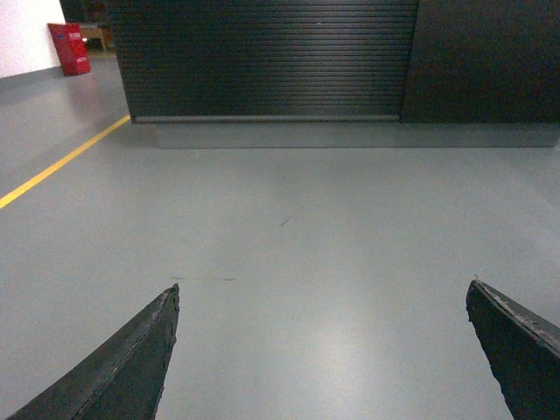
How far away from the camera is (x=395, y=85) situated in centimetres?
159.5

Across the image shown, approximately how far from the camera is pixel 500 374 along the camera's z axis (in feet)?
0.272

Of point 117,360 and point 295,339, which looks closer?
point 117,360

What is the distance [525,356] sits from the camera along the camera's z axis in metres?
0.076

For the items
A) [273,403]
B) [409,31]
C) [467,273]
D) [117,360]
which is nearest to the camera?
[117,360]

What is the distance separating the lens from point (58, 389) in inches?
2.65

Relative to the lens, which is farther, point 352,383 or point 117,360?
point 352,383

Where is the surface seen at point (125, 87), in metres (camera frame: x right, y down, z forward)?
(-0.736, -0.590, 1.587)

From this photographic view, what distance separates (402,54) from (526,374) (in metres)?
1.700

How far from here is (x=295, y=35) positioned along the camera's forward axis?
1.488 meters

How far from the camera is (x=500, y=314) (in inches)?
3.24

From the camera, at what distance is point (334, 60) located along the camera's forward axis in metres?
1.539

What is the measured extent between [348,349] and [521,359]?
77.8 centimetres

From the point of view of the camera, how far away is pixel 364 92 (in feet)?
5.272

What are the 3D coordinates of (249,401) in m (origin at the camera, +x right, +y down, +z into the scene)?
(-0.074, 0.367, 0.696)

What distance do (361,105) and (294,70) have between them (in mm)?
351

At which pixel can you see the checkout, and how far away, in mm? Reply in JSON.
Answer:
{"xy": [263, 57], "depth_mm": 1529}

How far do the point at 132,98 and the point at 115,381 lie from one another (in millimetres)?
1776
